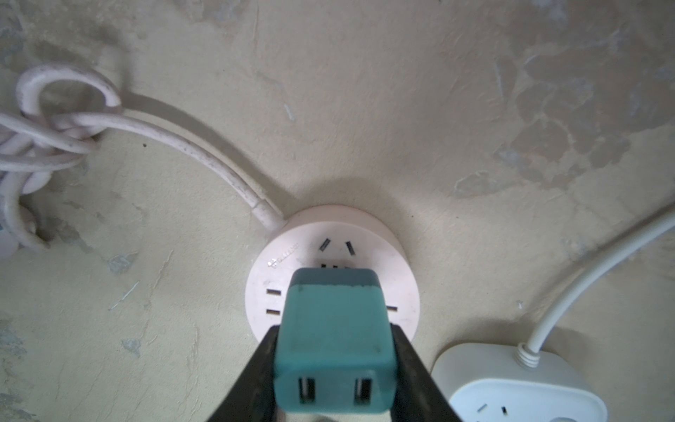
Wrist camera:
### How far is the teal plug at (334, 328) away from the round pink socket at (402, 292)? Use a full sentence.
The 3D distance between the teal plug at (334, 328) and the round pink socket at (402, 292) comes to 5.9cm.

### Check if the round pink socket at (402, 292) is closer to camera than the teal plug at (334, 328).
nope

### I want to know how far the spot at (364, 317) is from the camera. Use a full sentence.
Along the camera's viewing axis, the spot at (364, 317) is 8.7cm out.

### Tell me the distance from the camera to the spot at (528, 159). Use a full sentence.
The scene depth at the spot at (528, 159) is 13.5cm.

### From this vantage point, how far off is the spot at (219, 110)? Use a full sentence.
The camera is separated from the spot at (219, 110) by 13.8cm.

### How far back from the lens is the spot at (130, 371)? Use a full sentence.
The distance from the camera to the spot at (130, 371) is 19.9cm.

